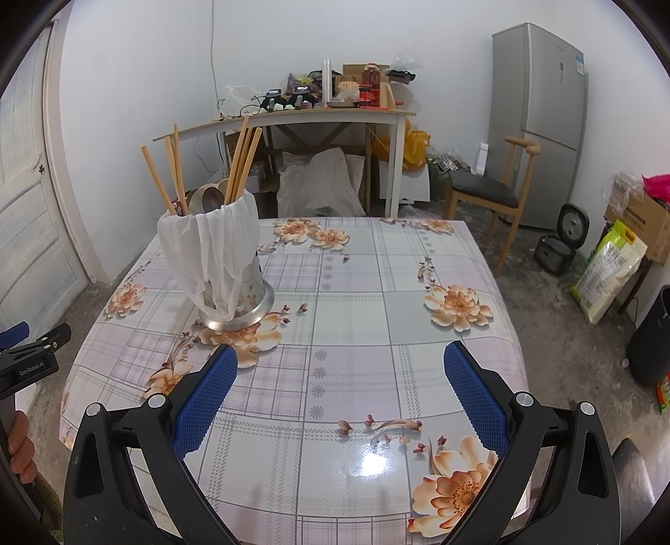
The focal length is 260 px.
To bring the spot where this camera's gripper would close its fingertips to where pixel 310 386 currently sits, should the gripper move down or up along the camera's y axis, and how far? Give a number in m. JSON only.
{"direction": "down", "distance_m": 0.083}

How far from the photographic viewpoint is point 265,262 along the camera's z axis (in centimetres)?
44.0

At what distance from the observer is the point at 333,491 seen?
6.51 inches

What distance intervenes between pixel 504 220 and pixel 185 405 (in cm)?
215.3

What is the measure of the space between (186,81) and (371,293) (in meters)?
2.314

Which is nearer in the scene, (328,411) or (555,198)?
(328,411)

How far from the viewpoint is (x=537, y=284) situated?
3.660 feet

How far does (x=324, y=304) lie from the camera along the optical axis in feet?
1.177

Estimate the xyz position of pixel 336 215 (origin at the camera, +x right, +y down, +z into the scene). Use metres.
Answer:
(-0.030, -0.274, 1.159)

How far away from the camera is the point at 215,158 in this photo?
172.9 cm

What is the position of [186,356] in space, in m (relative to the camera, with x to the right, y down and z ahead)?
(-0.202, 0.104, 0.277)

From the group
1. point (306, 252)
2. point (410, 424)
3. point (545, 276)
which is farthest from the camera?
point (545, 276)

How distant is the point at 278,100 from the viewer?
120.4 centimetres

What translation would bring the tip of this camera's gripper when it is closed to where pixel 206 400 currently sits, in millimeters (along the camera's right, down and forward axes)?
(-48, 7, -56)

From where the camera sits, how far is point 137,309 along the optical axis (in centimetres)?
33.8

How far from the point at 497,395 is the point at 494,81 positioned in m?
2.427

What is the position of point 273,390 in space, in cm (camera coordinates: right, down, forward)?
(-7.5, 12.4, 25.1)

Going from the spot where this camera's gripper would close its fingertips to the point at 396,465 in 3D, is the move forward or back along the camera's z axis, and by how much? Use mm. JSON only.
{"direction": "forward", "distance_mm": 55}

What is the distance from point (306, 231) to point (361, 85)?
42.44 inches

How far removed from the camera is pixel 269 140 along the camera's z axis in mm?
1909

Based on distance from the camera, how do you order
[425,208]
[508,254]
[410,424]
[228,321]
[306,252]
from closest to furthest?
[410,424] < [228,321] < [306,252] < [508,254] < [425,208]

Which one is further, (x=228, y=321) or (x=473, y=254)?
(x=473, y=254)

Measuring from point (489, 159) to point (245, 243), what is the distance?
2200 millimetres

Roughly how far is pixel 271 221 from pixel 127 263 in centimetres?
143.5

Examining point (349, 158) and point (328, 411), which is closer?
point (328, 411)

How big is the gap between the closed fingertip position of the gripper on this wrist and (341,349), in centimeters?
17.7

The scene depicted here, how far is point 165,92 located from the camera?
119.3 cm
